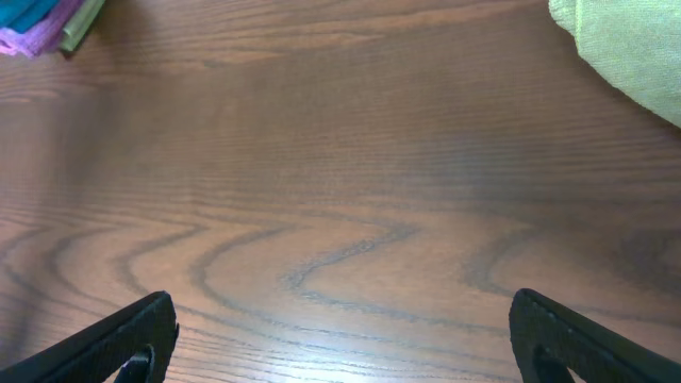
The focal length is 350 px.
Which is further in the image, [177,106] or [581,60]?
[177,106]

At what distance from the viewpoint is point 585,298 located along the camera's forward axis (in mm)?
213

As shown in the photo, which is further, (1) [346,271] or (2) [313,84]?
(2) [313,84]

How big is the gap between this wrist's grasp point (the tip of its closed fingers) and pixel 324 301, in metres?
0.179

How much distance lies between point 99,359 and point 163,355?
24 millimetres

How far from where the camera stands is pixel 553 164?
0.240 m

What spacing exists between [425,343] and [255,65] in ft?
0.991

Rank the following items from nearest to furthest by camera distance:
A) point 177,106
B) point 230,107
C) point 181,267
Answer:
point 181,267 < point 230,107 < point 177,106

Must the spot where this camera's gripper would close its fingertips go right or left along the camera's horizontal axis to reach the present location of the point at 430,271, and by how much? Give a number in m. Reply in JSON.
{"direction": "right", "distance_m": 0.067}

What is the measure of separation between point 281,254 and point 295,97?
0.488 feet

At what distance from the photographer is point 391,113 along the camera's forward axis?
0.292 meters

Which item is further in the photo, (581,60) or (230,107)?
(230,107)

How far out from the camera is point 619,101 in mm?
236

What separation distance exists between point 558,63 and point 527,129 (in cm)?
5.8

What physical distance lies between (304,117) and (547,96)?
0.197 meters

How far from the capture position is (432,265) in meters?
0.248

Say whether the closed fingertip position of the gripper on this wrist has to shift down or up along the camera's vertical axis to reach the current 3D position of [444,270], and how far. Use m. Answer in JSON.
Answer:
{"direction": "down", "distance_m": 0.022}

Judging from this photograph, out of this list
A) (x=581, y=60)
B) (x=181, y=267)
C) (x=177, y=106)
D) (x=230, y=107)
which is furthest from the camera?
(x=177, y=106)

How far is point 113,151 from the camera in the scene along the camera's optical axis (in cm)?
39.4

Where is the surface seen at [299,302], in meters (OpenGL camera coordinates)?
(-0.030, -0.089, -0.272)

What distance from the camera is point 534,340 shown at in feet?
0.265

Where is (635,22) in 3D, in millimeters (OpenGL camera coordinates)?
(198, 111, -227)

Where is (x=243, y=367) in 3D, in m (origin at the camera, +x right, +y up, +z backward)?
(-0.075, -0.141, -0.273)

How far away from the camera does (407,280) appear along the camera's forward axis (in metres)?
0.251

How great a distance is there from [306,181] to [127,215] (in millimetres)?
206

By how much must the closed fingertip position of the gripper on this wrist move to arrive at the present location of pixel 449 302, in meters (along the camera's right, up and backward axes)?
(0.078, -0.043, -0.143)

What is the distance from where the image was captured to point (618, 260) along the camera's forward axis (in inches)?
8.37
